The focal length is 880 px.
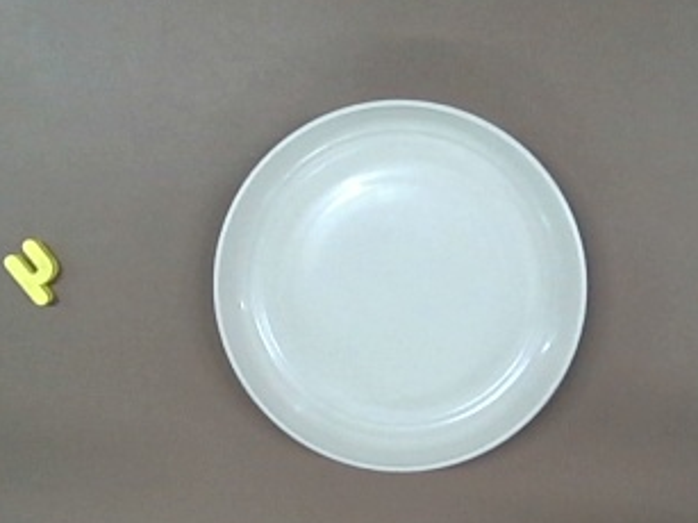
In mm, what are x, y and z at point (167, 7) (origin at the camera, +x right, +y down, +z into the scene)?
(-98, -137, 496)

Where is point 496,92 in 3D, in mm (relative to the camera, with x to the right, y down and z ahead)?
(80, -91, 479)

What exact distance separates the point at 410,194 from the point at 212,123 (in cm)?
11.6

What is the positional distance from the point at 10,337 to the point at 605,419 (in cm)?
34.6

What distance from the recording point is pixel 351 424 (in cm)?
48.9

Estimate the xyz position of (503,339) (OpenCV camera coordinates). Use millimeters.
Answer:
(86, 44, 480)

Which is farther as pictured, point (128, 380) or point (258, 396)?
point (128, 380)

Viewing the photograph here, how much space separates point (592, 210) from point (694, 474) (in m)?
0.161

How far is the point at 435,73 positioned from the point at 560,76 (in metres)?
0.067

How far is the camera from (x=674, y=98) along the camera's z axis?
1.538 ft

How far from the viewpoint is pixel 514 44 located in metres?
0.476

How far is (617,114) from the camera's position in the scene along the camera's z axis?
0.473 metres

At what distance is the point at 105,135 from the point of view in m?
0.505

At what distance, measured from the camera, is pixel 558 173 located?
478 millimetres

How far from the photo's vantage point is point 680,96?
46.8 centimetres

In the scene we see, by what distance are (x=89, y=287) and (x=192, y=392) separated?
0.083 m

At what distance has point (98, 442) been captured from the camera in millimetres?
520

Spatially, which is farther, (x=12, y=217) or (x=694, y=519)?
(x=12, y=217)

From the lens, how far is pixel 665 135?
1.543ft

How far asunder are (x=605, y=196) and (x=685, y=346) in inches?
3.73
